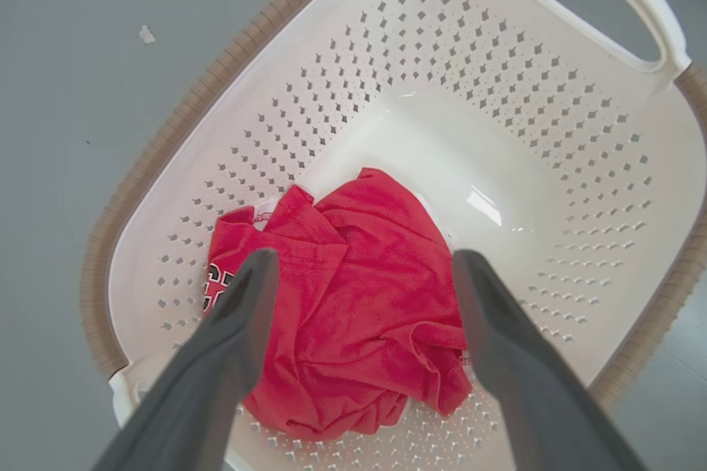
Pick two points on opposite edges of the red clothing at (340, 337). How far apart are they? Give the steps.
Physical span: about 16.8 cm
Endpoints: (305, 191), (363, 433)
Span in the image = sqrt((363 - 305)^2 + (433 - 191)^2) = 249 px
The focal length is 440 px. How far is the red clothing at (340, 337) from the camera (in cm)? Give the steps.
Depth = focal length * physical span / span in the image = 440 * 16.8 / 249 = 29.7 cm
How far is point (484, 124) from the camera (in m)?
0.31
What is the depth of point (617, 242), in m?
0.23
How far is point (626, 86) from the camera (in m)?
0.21
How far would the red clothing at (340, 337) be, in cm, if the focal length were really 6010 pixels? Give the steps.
Depth = focal length * physical span / span in the image = 6010 * 16.8 / 249 = 405.5 cm
